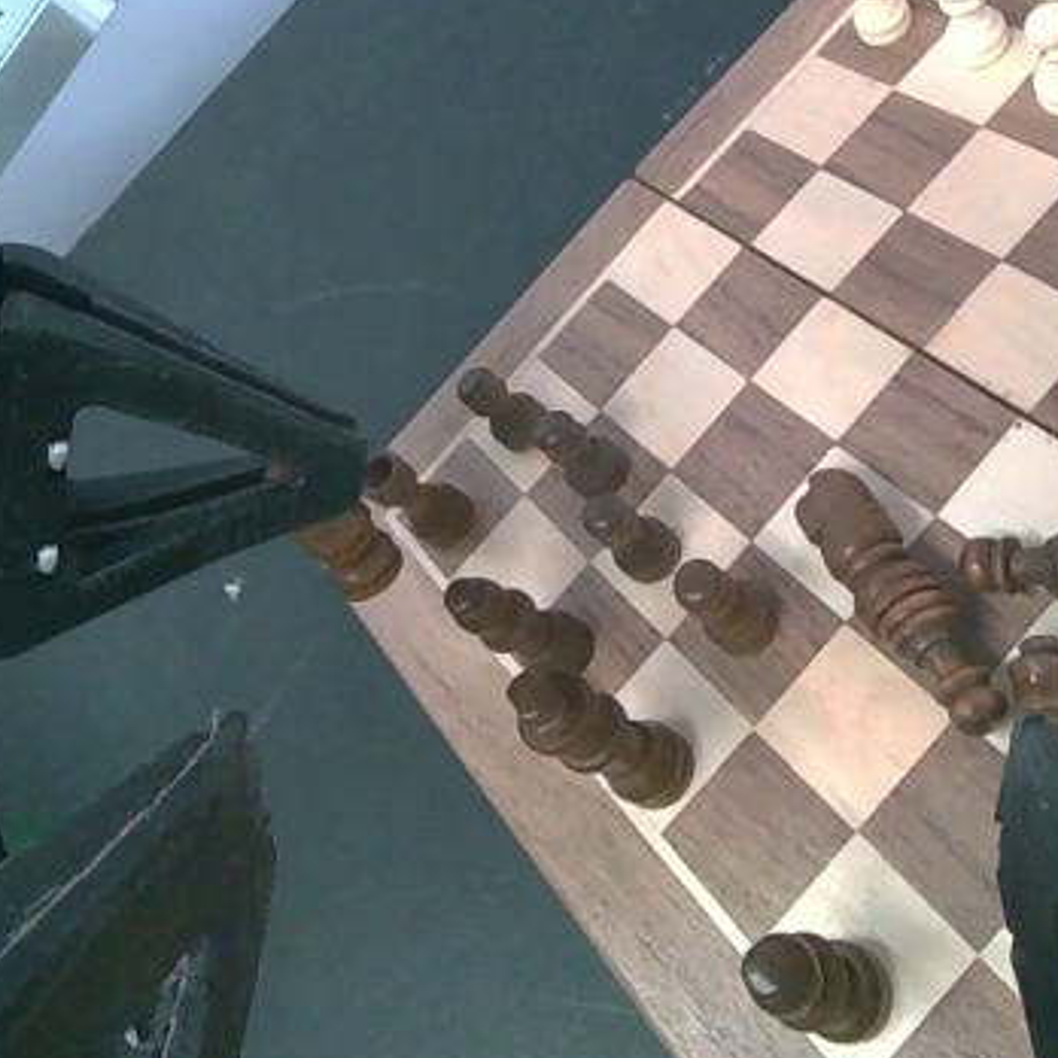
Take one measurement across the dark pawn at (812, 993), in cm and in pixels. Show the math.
Physical size ≈ 1.4 cm
Opposite edges: (804, 1031), (825, 940)
Size in the image = √((825 - 804)² + (1031 - 940)²) = 93 px
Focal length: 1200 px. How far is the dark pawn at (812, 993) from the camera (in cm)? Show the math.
Distance = focal length × physical size / size in the image = 1200 × 1.4 / 93 = 18.1 cm
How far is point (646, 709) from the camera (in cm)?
26.6
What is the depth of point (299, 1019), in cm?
29.7
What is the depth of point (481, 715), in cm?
28.6
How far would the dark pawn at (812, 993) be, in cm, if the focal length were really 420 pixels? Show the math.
Distance = focal length × physical size / size in the image = 420 × 1.4 / 93 = 6.3 cm
